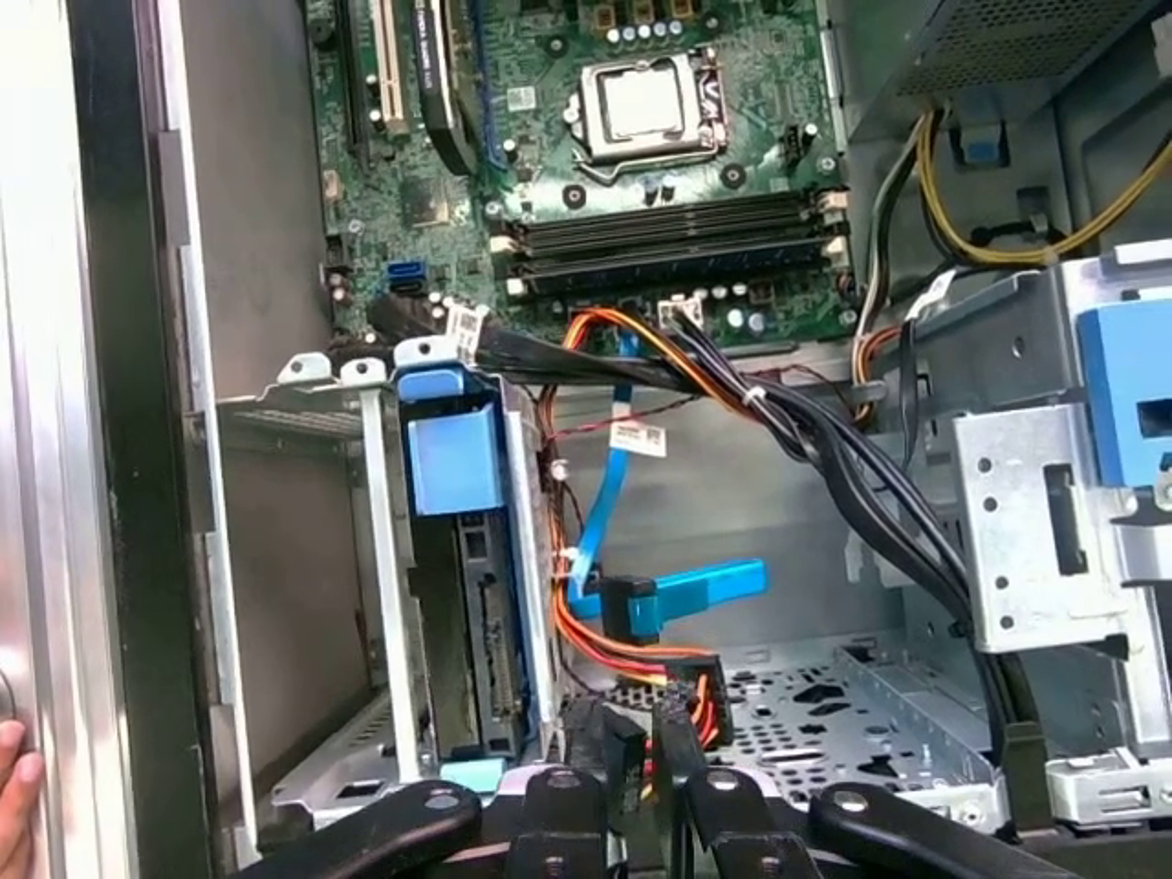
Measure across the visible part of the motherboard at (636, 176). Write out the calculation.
Actual size ≈ 24.3 cm
Opposite edges: (323, 176), (841, 176)
Size in the image = 841 - 323 = 518 px
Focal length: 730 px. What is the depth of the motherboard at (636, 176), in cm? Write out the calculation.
Distance = focal length * actual size / size in the image = 730 * 24.3 / 518 = 34.2 cm
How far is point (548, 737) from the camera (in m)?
0.201
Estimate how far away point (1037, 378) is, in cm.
20.4
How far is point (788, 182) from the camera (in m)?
0.336
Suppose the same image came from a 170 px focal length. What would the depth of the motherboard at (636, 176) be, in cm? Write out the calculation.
Distance = focal length * actual size / size in the image = 170 * 24.3 / 518 = 8.0 cm
